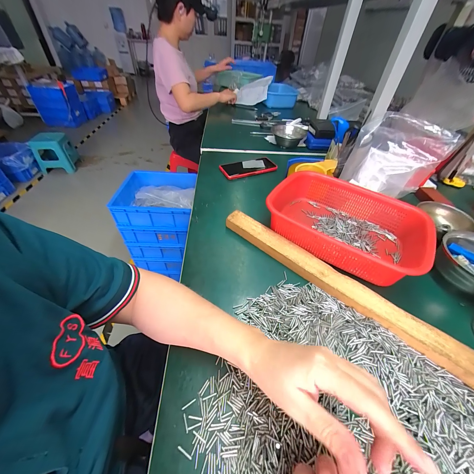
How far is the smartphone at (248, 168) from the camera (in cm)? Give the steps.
Edge pixels: (222, 173), (274, 163)
Physical size across the line of sight: about 16.0 cm
Apparent size = sqrt((274 - 222)^2 + (173 - 163)^2) = 53 px
Focal length: about 220 px
Depth = focal length * physical size / apparent size = 220 * 16.0 / 53 = 66.4 cm
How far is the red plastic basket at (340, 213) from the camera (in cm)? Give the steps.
Edge pixels: (267, 196), (434, 262)
Physical size across the line of sight: about 36.2 cm
Apparent size = sqrt((434 - 267)^2 + (262 - 196)^2) = 180 px
Depth = focal length * physical size / apparent size = 220 * 36.2 / 180 = 44.2 cm
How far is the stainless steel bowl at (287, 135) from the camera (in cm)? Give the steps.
Edge pixels: (272, 132), (307, 132)
Physical size across the line of sight: about 12.8 cm
Apparent size = 307 - 272 = 35 px
Depth = focal length * physical size / apparent size = 220 * 12.8 / 35 = 80.5 cm
